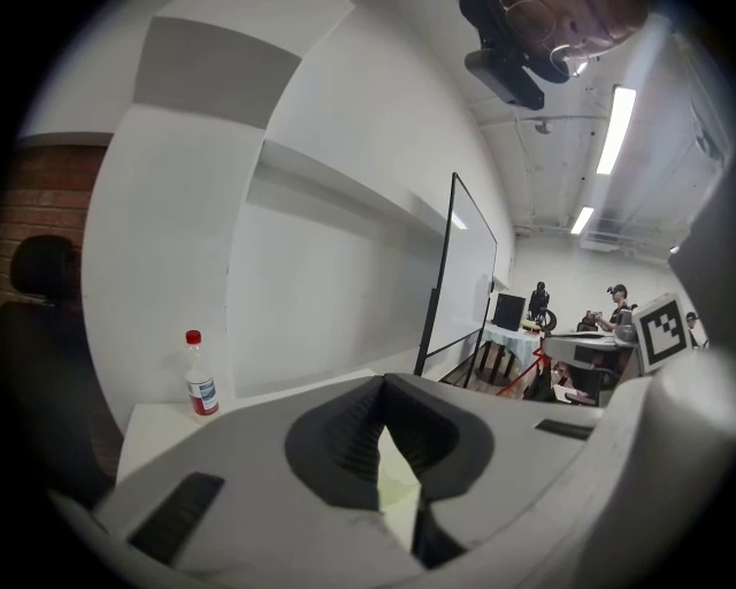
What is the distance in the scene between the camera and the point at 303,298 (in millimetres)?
638

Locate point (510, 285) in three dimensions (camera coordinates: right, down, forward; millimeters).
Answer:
(3179, -98, 3371)

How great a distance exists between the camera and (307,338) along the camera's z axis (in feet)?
2.218

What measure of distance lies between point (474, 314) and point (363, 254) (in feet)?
3.069

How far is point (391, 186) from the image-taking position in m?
0.650

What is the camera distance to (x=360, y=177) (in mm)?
547

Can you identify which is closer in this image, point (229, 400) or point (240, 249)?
point (229, 400)

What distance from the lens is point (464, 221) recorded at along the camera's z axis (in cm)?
79.1

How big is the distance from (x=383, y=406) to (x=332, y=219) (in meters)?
0.692

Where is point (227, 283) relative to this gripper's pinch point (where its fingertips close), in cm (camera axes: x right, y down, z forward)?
(-33.9, -6.9, 22.0)

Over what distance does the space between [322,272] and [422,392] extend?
0.649 metres

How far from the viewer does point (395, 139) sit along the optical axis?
612 mm

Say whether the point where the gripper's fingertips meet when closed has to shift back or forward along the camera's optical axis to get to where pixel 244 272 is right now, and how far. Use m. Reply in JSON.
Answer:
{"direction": "forward", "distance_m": 0.374}

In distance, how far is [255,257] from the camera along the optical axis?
50.2cm

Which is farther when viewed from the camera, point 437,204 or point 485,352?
point 485,352

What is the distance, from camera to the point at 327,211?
25.23 inches

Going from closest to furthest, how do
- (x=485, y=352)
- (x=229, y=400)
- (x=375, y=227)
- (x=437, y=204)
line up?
(x=229, y=400) < (x=375, y=227) < (x=437, y=204) < (x=485, y=352)

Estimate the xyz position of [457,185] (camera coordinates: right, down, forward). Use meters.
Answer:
(0.398, -0.488, 0.689)

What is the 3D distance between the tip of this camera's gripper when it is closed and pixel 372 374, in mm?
623

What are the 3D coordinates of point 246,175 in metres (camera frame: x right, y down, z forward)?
(-0.290, -0.266, 0.306)

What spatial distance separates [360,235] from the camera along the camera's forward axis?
2.516ft

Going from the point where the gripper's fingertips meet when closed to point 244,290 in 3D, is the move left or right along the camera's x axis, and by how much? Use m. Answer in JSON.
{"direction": "left", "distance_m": 0.424}

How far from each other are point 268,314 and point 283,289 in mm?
105

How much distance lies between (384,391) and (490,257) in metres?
1.584

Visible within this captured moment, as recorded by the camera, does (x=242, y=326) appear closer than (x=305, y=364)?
Yes

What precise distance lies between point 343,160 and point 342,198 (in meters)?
0.191

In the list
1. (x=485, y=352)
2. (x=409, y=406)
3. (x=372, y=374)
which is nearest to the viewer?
(x=409, y=406)
